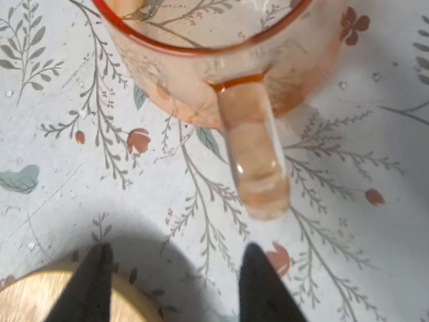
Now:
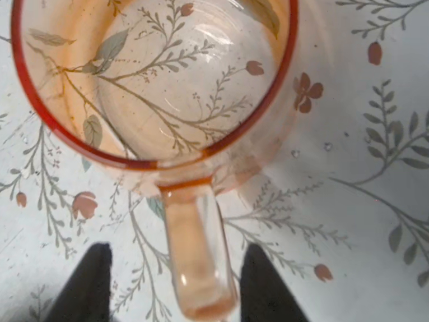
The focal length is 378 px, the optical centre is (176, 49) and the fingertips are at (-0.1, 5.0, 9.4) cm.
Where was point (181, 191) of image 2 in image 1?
[237, 87]
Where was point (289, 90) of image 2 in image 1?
[335, 23]
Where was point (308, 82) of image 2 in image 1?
[353, 15]
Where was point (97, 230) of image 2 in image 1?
[151, 163]
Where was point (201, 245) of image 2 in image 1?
[256, 132]
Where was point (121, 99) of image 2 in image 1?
[169, 41]
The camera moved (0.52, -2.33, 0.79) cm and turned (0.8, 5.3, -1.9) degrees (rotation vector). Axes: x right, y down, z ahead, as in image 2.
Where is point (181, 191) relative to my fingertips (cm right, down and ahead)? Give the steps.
Same point in image 1: (237, 87)
Lens distortion: small
Without the rotation = (237, 87) rotated by (-0.8, -5.3, 1.9) degrees = (200, 93)
Parallax in y = 93 - 191 = -98 px
Pixels from centre = 93 - 49 = 44 px
Depth = (focal length * move down - pixels from centre * move ahead) / parallax = (378 * (-2.33) - 44 * 0.79) / (-98) = (-880.74 - 34.76) / (-98) = -915.5 / (-98) = 9.3 cm
Right of the camera ~ 0.1 cm
Down from the camera ~ 3.3 cm
From the fingertips = (right, down, depth) - fingertips = (0.1, 3.3, 9.3) - (-0.1, 5.0, 9.4) = (0.2, -1.7, -0.1) cm
Is that point where the fingertips would close? maybe
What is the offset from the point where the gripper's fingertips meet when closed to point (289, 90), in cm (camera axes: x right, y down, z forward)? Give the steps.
Same point in image 1: (335, 23)
Lens distortion: small, but non-square pixels can throw off triangulation
Estimated depth ~ 17.2 cm
Right of the camera ~ 5.2 cm
Down from the camera ~ 1.7 cm
From the fingertips = (right, down, depth) - fingertips = (5.2, 1.7, 17.2) - (-0.1, 5.0, 9.4) = (5.3, -3.3, 7.8) cm
Is that point where the fingertips would close? no
